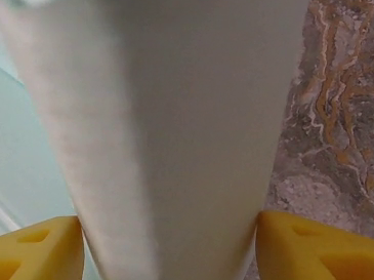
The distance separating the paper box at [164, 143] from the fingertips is 42 mm.
